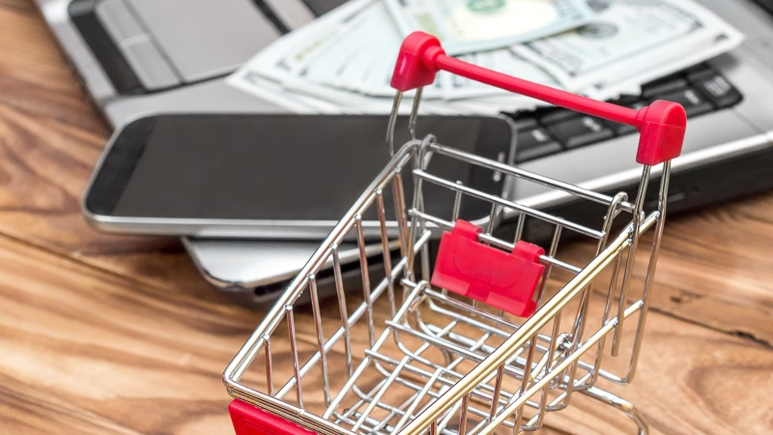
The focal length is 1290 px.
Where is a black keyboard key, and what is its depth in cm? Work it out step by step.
Position in the image: (580, 131)
Opposite edges: (551, 132), (611, 130)
Span in the image = √((611 − 551)² + (132 − 130)²) = 60 px
Physical span ≈ 2.1 cm
Depth = focal length × physical span ÷ span in the image = 1290 × 2.1 ÷ 60 = 45.1 cm
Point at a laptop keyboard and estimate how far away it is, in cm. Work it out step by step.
Position in the image: (596, 131)
Opposite edges: (517, 142), (728, 82)
Span in the image = √((728 − 517)² + (142 − 82)²) = 219 px
Physical span ≈ 7.7 cm
Depth = focal length × physical span ÷ span in the image = 1290 × 7.7 ÷ 219 = 45.4 cm
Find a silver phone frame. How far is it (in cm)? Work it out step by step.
Position in the image: (235, 224)
Opposite edges: (87, 217), (510, 186)
Span in the image = √((510 − 87)² + (217 − 186)²) = 424 px
Physical span ≈ 13.5 cm
Depth = focal length × physical span ÷ span in the image = 1290 × 13.5 ÷ 424 = 41.1 cm
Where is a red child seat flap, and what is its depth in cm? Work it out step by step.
Position in the image: (489, 270)
Opposite edges: (437, 251), (536, 289)
Span in the image = √((536 − 437)² + (289 − 251)²) = 106 px
Physical span ≈ 2.9 cm
Depth = focal length × physical span ÷ span in the image = 1290 × 2.9 ÷ 106 = 35.3 cm
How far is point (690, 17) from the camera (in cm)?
48.6
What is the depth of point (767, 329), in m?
0.40
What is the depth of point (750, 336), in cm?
40.2
